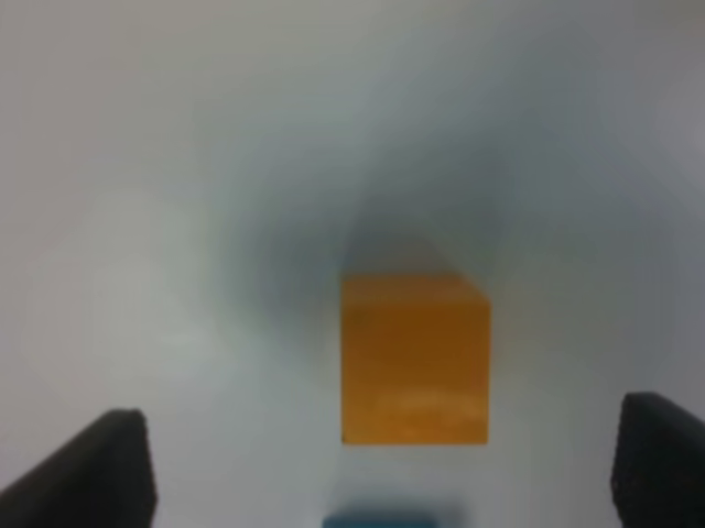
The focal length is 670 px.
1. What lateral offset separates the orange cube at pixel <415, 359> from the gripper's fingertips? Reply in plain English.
For the orange cube at pixel <415, 359>: 1.6 cm right.
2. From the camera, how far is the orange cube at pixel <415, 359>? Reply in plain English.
18.2 cm from the camera.
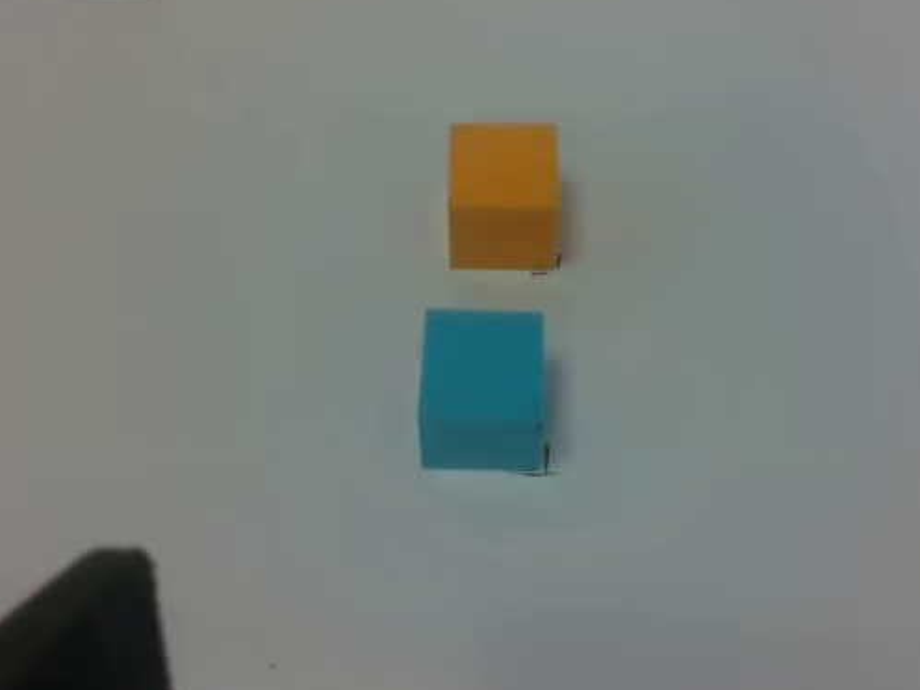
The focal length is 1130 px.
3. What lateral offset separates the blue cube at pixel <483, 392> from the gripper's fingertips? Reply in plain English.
For the blue cube at pixel <483, 392>: 0.3 cm left.
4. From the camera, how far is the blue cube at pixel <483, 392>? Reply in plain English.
36.6 cm from the camera.
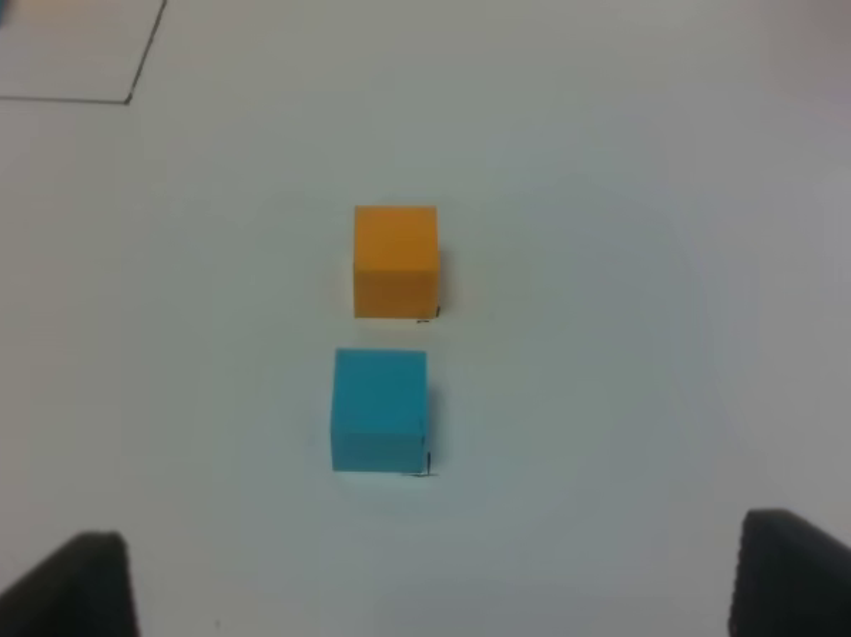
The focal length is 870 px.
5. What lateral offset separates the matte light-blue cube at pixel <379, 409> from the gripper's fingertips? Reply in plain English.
For the matte light-blue cube at pixel <379, 409>: 0.3 cm left.
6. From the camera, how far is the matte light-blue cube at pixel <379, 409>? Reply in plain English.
36.6 cm from the camera.
